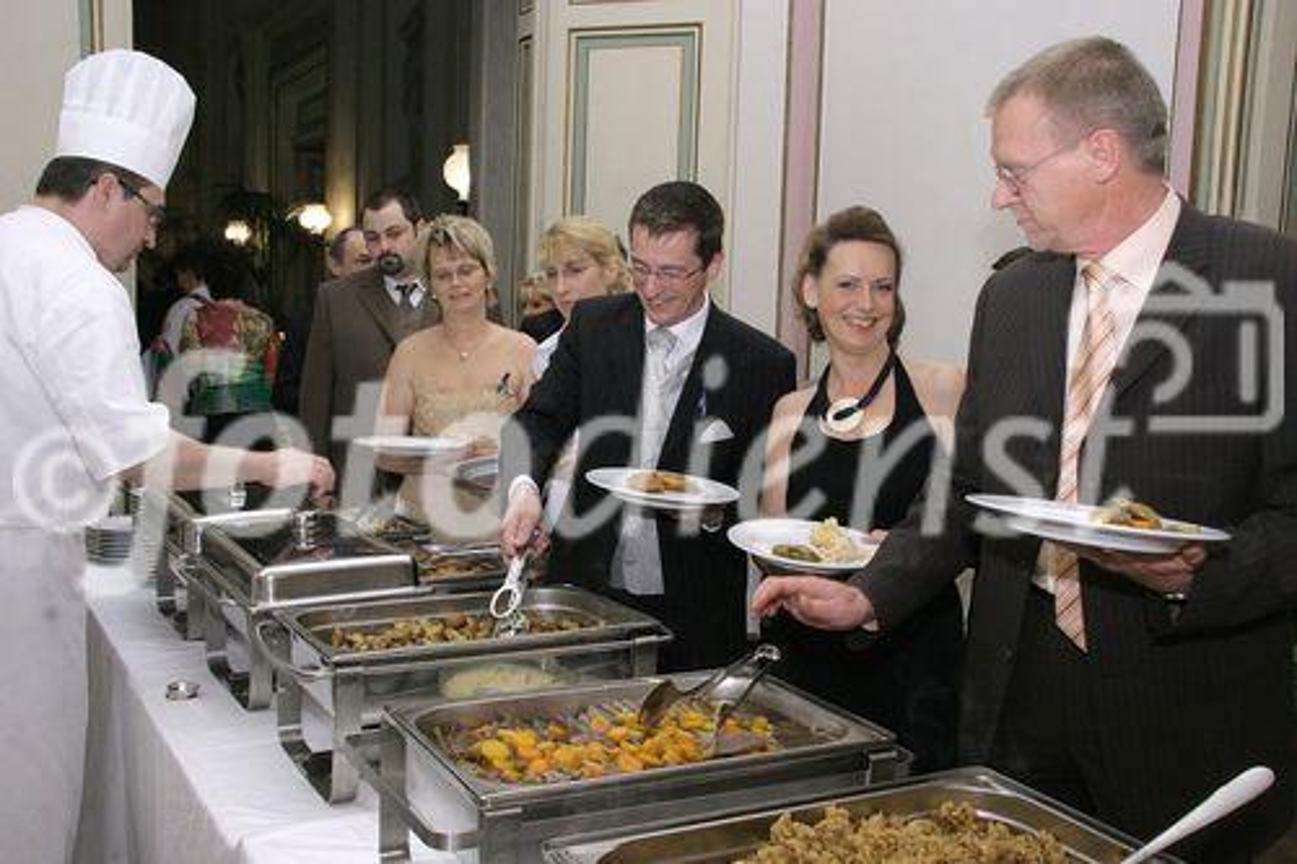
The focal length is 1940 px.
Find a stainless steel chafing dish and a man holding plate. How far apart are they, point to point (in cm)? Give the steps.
Stainless steel chafing dish: at (437, 665), depth ≈ 264.2 cm
Man holding plate: at (652, 421), depth ≈ 349.2 cm
Gap across the image ≈ 44.8 cm
Depth gap = 349.2 - 264.2 = 85.0 cm
Total distance = √(gap across the image² + depth gap²) = √(44.8² + 85.0²) = 96.1 cm
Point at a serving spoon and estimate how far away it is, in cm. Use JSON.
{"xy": [1207, 810], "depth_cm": 199.0}
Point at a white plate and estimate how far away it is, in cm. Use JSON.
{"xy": [1088, 530], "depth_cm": 224.9}
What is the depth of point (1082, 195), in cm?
250.2
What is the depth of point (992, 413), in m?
2.683
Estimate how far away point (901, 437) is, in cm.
323.6
